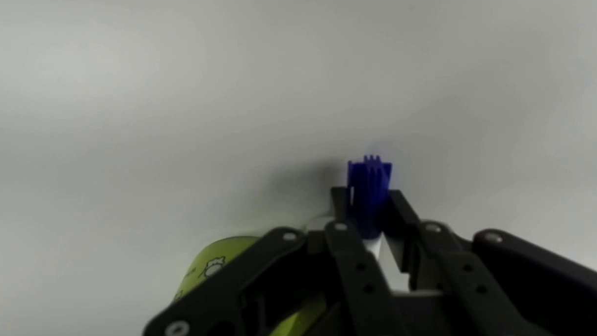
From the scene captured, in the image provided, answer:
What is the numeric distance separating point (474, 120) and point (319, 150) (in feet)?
0.234

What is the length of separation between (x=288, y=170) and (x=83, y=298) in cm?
17.9

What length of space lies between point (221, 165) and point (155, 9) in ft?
0.248

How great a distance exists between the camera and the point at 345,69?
0.507 feet

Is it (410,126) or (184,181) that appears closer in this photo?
(410,126)

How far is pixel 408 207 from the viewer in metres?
0.146

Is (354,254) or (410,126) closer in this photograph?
(354,254)

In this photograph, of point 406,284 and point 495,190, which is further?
point 406,284

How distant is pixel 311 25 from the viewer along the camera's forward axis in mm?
147

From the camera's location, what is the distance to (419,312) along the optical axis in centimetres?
8.9

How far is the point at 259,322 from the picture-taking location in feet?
0.336

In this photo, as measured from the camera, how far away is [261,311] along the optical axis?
103 millimetres

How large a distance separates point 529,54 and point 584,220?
3.81 inches

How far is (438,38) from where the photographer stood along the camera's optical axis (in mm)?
145

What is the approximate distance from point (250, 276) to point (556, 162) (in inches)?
6.05

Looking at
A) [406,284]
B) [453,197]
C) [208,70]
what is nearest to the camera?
[208,70]

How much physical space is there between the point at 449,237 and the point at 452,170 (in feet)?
0.204

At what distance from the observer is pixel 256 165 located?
7.19 inches

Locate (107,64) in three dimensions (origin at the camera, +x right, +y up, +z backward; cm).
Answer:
(-8.5, 4.6, -16.3)

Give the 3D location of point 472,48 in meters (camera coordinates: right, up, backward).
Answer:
(0.071, 0.048, -0.146)

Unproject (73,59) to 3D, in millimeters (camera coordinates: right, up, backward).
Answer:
(-101, 49, -164)

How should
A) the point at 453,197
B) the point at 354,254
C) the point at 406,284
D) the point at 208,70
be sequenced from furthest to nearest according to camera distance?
the point at 406,284 > the point at 453,197 > the point at 208,70 > the point at 354,254

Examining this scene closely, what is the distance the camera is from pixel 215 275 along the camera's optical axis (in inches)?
3.98
